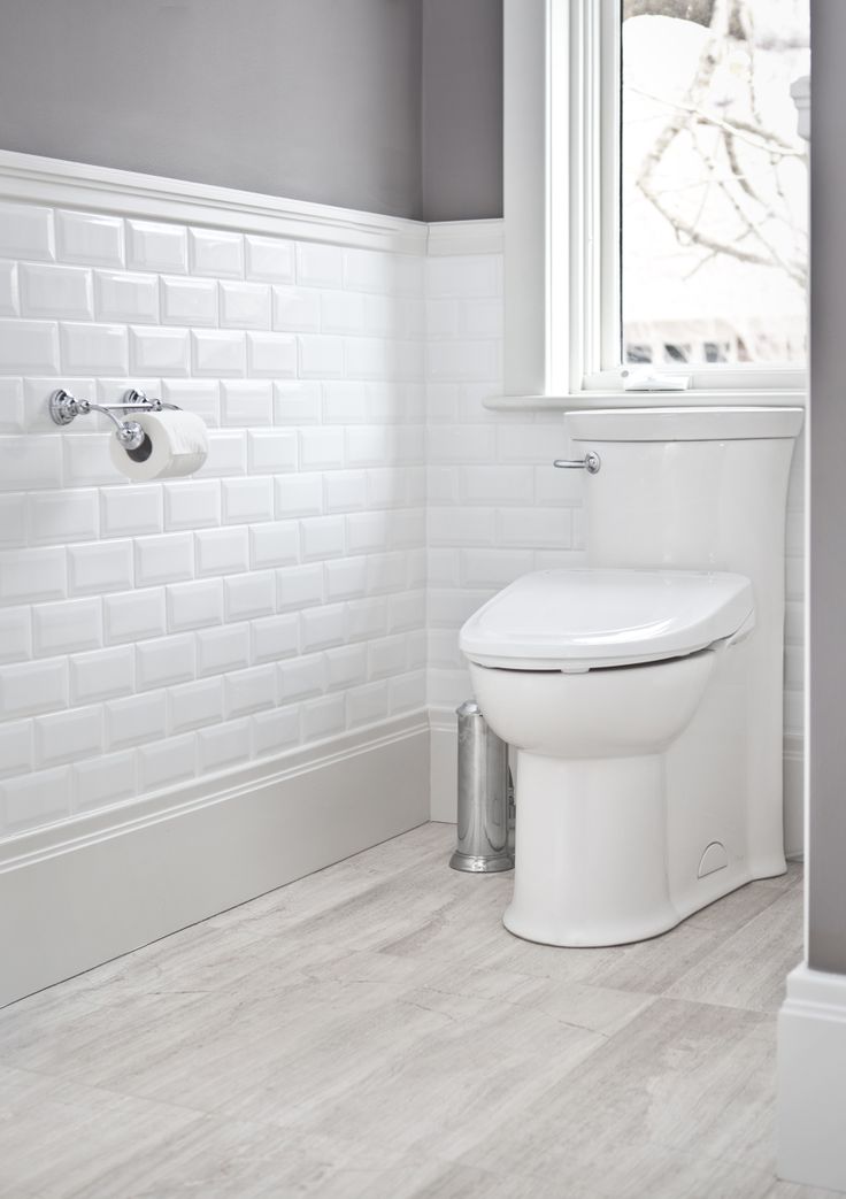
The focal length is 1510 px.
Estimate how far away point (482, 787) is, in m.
3.023
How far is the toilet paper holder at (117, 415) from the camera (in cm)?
232.2
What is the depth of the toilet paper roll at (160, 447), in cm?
232.6
